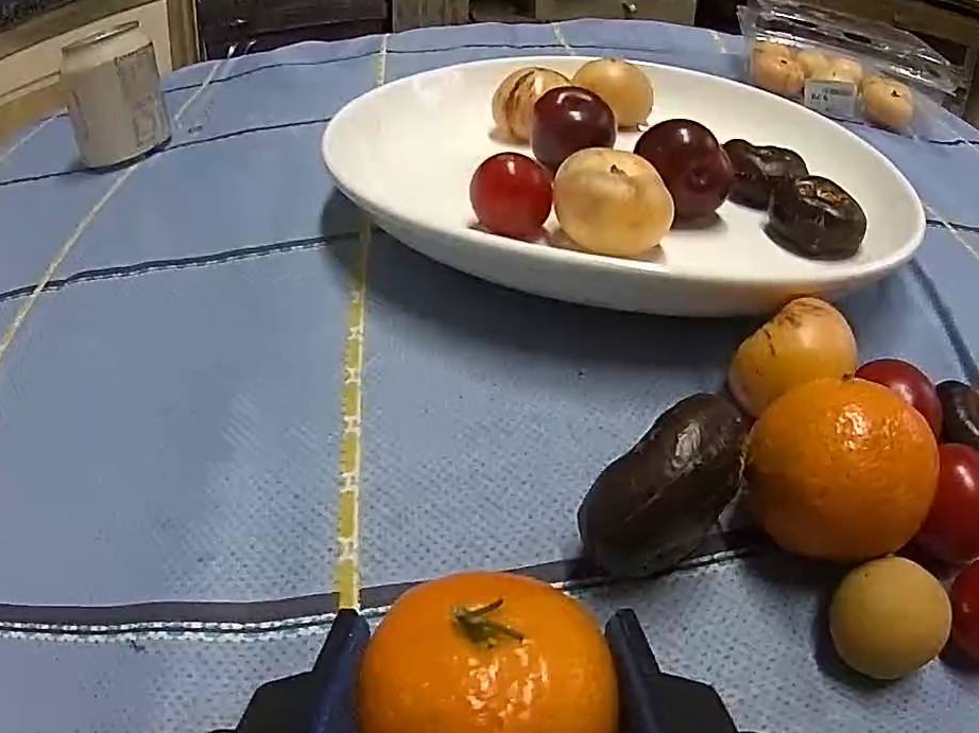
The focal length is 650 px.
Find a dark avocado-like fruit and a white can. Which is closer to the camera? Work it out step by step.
Dark avocado-like fruit: at (660, 482), depth ≈ 12.4 cm
White can: at (113, 94), depth ≈ 30.6 cm
Comparison: 12.4 < 30.6
Answer: dark avocado-like fruit
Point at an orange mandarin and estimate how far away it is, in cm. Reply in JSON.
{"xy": [487, 731], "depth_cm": 9.2}
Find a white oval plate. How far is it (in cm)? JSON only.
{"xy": [421, 163], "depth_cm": 27.7}
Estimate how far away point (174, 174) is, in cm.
31.7
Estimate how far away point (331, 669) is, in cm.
9.9
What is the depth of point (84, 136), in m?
0.320
